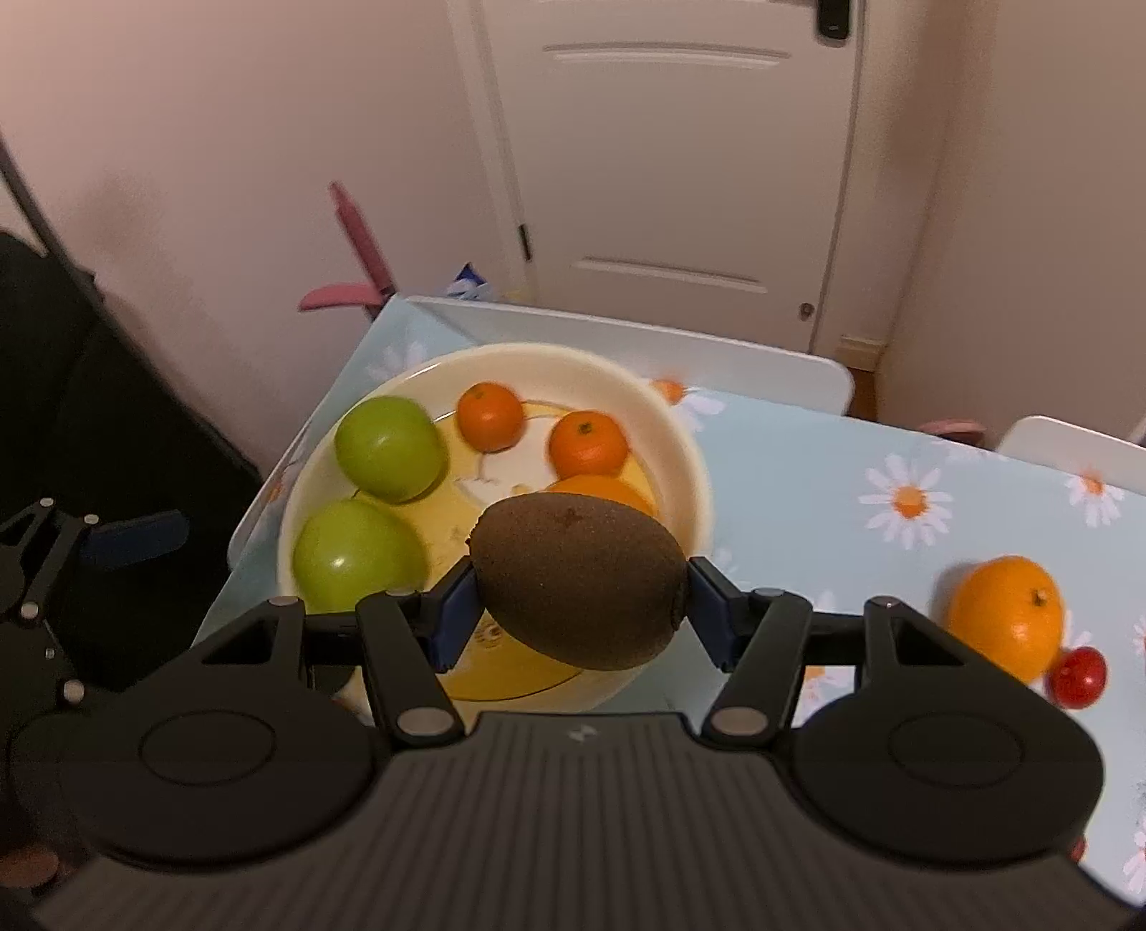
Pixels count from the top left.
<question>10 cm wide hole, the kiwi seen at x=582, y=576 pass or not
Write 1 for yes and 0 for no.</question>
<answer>1</answer>
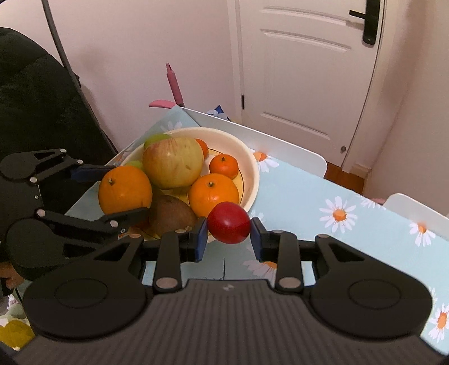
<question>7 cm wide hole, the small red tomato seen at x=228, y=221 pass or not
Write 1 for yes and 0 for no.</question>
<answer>1</answer>
